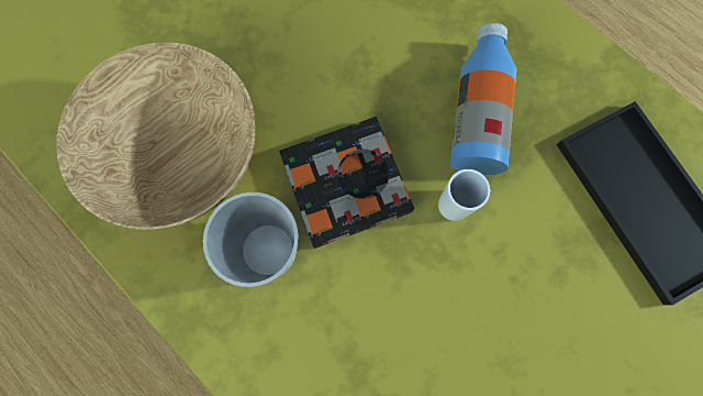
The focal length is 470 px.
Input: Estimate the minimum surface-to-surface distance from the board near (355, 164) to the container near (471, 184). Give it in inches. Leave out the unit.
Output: 1.0
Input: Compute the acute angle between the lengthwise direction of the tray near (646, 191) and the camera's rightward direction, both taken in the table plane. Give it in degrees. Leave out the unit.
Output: 62
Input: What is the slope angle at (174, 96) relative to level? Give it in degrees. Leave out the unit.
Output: 48
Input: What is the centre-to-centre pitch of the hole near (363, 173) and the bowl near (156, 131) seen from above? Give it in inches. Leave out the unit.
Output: 7.4
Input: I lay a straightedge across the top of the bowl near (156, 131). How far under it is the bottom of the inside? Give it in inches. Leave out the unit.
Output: 2.9
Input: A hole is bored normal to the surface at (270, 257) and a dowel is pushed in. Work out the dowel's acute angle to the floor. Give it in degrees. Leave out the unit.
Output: 90
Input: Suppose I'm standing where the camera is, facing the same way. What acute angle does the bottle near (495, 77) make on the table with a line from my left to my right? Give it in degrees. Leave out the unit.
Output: 81
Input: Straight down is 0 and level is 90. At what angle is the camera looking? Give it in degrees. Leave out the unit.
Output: 13
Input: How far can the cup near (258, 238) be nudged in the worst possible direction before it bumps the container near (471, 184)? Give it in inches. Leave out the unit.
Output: 5.4
